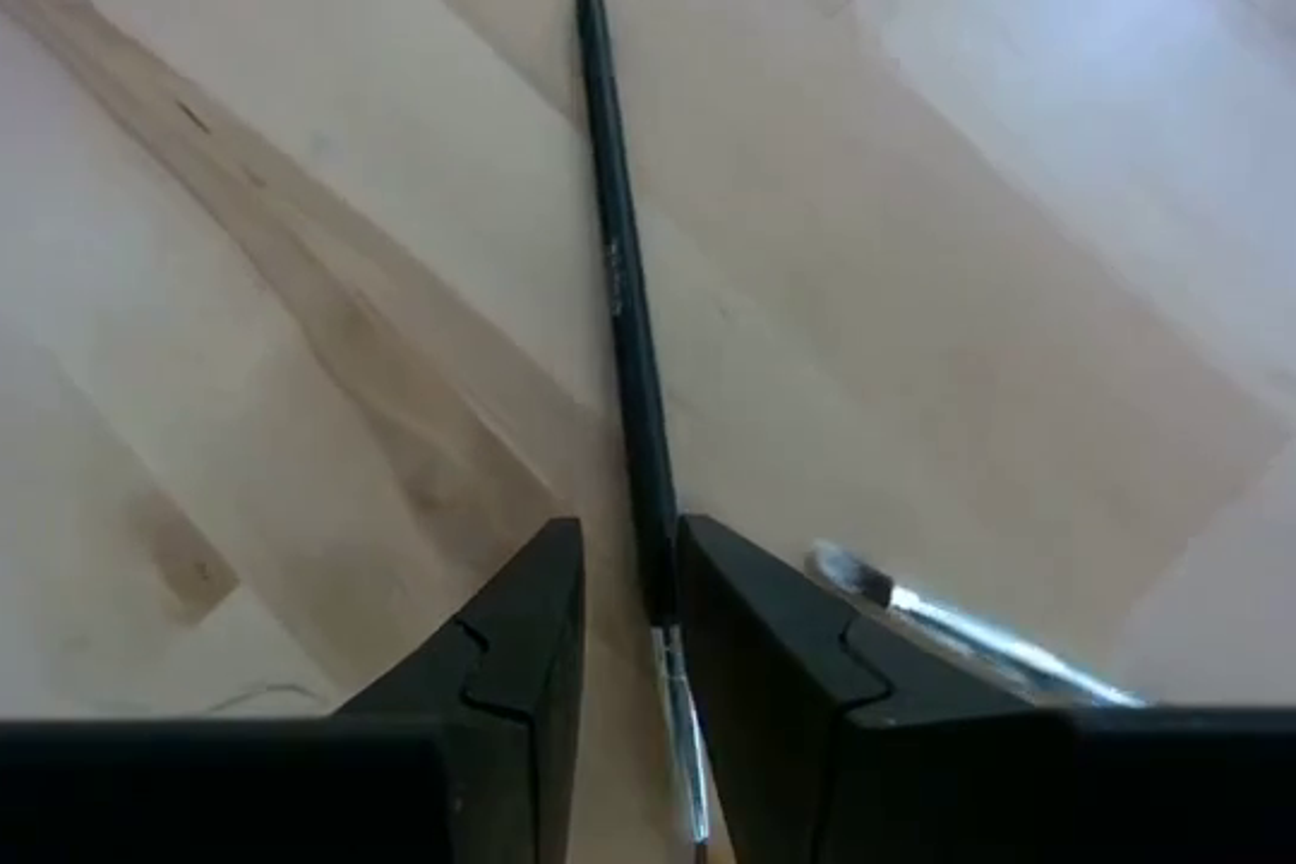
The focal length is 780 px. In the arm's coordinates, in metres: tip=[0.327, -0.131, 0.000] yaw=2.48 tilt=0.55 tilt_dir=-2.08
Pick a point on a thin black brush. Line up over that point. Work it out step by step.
Thin black brush: pixel (622, 286)
Where the gripper would land: (647, 567)
Error right in the picture ≈ -0.004 m
Error up in the picture ≈ 0.044 m
Picture right, in the arm's axes = (cos(yaw), sin(yaw)) = (cos(2.48), sin(2.48)) = (-0.789, 0.614)
Picture up, in the arm's axes = (-sin(yaw), cos(yaw)) = (-0.614, -0.789)
Move = error right × picture right + error up × picture up = -0.004 × (-0.789, 0.614) + 0.044 × (-0.614, -0.789) = (-0.024, -0.037) m
New position = tip + move = (0.327, -0.131) + (-0.024, -0.037) = (0.303, -0.168) m
Distance to move = √((-0.024)² + (-0.037)²) = 0.044 m
Lined up before the move (within 0.02 m)? 0.044 ≥ 0.02, so no
